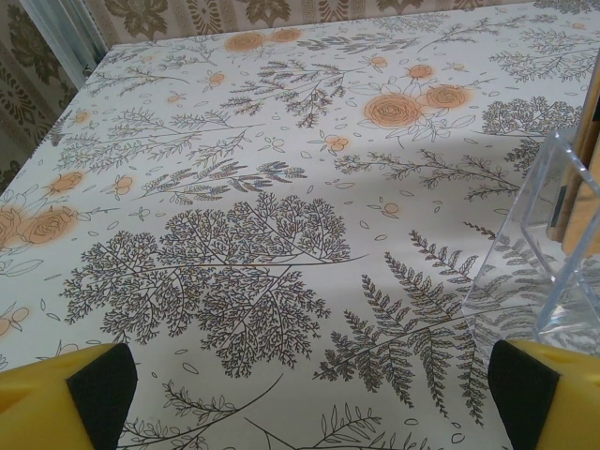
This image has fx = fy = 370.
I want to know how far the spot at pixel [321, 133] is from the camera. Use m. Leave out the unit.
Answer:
0.255
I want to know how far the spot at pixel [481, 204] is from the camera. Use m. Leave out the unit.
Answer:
0.201
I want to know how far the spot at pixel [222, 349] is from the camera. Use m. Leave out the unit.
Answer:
0.166
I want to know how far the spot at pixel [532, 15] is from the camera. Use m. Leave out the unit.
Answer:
0.327
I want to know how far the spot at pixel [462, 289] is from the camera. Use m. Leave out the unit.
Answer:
0.171
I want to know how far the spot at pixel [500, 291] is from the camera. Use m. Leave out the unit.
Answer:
0.167
